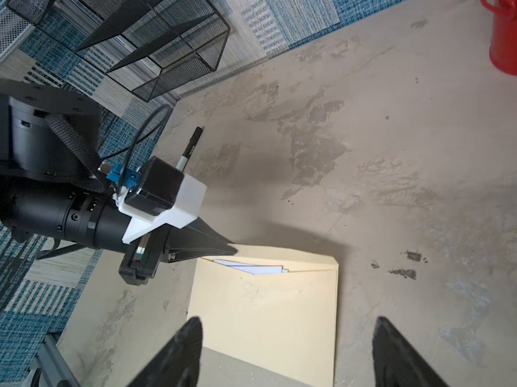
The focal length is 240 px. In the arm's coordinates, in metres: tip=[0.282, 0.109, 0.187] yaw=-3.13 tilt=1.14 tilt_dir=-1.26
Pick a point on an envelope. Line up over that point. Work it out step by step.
Envelope: pixel (266, 315)
Going straight down, the gripper lands at: (397, 353)
Offset right in the image ≈ -0.148 m
Offset up in the image ≈ 0.040 m
Image right, in the arm's axes = (cos(yaw), sin(yaw)) = (cos(-3.13), sin(-3.13)) = (-1.000, -0.012)
Image up, in the arm's axes = (-sin(yaw), cos(yaw)) = (0.012, -1.000)
Move = offset right × image right + offset up × image up = -0.148 × (-1.000, -0.012) + 0.040 × (0.012, -1.000) = (0.148, -0.038) m
Target = tip + move = (0.282, 0.109) + (0.148, -0.038) = (0.430, 0.071) m
Length of the move = √(0.148² + (-0.038)²) = 0.153 m
Lined up before moving (within 0.02 m)? 0.153 ≥ 0.02, so no
